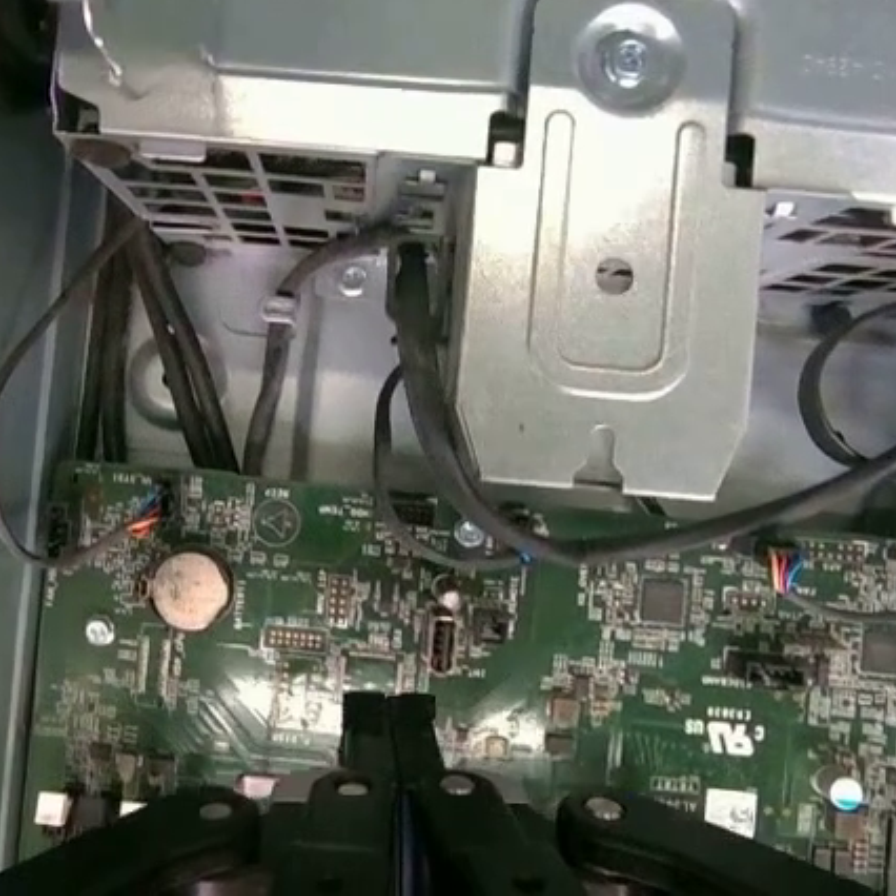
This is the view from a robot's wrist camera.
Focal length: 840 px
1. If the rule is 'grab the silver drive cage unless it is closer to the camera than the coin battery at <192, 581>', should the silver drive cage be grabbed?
no
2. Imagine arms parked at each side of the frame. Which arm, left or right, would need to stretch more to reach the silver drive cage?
left
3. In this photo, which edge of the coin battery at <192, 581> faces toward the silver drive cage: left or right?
right
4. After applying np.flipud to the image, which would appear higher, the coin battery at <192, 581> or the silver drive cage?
the coin battery
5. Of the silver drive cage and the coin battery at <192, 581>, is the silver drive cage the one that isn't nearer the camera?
no
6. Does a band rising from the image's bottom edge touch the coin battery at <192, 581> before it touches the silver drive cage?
yes
